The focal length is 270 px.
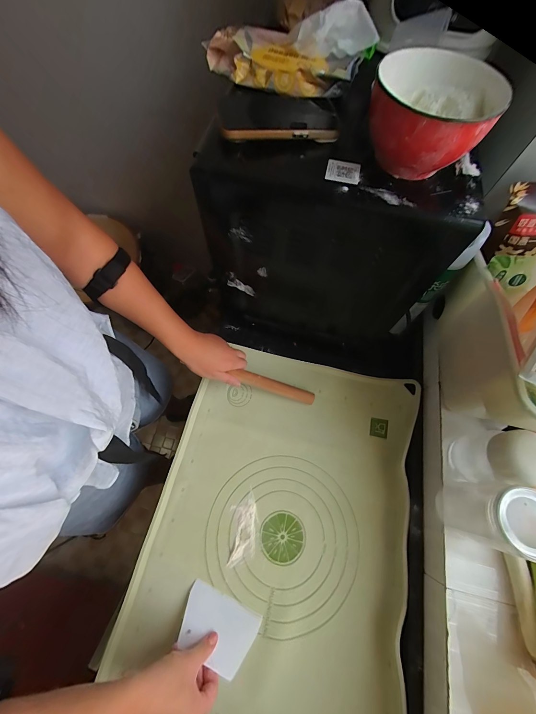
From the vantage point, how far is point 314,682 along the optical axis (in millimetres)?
401

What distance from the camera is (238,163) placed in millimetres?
334

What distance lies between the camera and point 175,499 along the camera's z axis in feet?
1.598

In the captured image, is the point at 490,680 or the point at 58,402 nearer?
the point at 58,402

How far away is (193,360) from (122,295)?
0.148 m

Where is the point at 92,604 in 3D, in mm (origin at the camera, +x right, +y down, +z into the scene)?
(-660, 928, 1006)

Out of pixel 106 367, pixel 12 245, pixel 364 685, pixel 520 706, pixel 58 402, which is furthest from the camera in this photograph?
pixel 364 685

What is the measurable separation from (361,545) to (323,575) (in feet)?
0.271

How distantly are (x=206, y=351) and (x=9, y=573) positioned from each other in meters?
0.335

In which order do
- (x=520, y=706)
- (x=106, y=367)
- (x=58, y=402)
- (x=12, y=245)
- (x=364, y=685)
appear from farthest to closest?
(x=364, y=685)
(x=520, y=706)
(x=106, y=367)
(x=58, y=402)
(x=12, y=245)

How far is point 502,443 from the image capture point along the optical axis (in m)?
0.346

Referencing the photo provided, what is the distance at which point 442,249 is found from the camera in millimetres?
319

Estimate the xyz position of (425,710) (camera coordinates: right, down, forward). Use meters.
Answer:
(0.200, 0.450, 0.341)

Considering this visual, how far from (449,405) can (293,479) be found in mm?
306

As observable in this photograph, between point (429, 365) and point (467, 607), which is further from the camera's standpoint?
point (429, 365)

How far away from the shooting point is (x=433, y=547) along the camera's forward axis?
41.0 centimetres

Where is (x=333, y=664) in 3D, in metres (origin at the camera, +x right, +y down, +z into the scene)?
(0.100, 0.468, 0.407)

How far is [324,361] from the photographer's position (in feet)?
2.020

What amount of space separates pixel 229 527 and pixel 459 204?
56.5cm

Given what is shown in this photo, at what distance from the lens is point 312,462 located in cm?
52.1

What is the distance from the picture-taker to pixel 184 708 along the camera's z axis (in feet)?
1.025

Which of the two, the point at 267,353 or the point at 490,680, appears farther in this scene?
the point at 267,353

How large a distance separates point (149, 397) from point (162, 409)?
155mm
